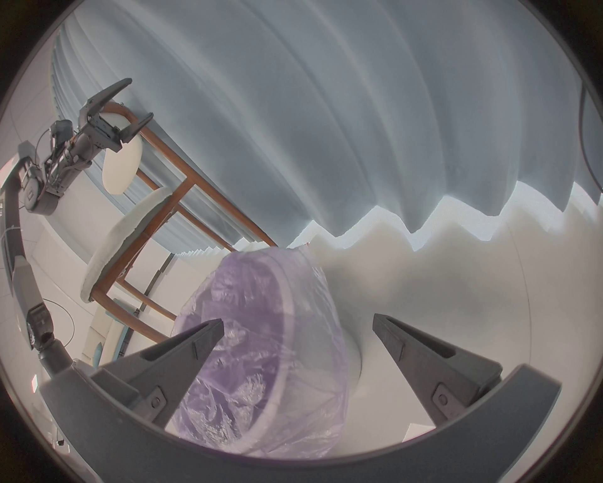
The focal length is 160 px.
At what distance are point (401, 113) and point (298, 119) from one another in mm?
182

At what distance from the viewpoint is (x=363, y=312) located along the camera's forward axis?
0.967 feet

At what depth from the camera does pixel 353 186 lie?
0.367 metres

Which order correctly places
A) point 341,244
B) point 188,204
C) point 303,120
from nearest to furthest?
point 303,120 → point 341,244 → point 188,204

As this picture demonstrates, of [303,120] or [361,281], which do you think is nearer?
[303,120]

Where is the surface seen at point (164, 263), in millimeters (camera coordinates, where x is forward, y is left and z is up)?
(2548, 2608, -431)

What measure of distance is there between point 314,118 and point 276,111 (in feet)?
0.244

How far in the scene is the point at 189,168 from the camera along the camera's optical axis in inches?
14.19

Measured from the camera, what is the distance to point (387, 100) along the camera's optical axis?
0.512ft

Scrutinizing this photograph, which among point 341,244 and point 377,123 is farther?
point 341,244

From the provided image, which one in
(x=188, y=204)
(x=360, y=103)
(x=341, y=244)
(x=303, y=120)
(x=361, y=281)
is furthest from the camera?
(x=188, y=204)

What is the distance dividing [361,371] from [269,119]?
474mm

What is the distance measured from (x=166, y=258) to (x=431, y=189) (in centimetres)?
367.5

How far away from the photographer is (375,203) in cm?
41.5

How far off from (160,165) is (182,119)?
34.4cm

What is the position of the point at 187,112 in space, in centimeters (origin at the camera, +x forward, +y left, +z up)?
(28.2, 27.7, 31.5)

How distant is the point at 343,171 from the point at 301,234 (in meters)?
0.268

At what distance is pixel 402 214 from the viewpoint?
0.303m

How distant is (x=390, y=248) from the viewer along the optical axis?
33.4 cm

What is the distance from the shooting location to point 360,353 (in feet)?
0.812

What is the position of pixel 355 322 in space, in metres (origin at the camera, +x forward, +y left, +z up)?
(0.291, -0.107, -0.159)

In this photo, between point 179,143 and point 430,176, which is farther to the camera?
point 179,143

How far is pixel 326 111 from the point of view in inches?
10.53
